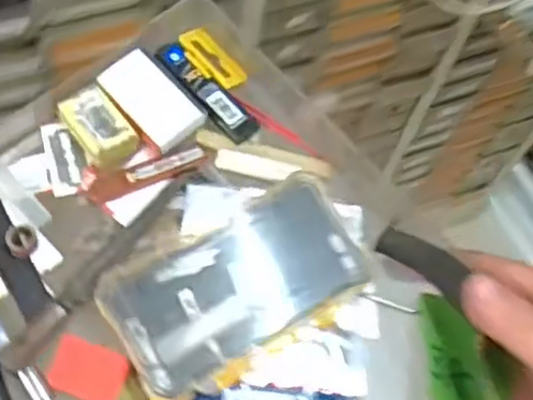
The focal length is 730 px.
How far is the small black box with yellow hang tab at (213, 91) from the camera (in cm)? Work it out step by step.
Opposite edges: (163, 45), (250, 138)
Real size ≈ 7.5 cm
Size in pixels = √((250 - 163)² + (138 - 45)²) = 127 px
Distance = focal length · real size / size in pixels = 730 · 7.5 / 127 = 43.1 cm
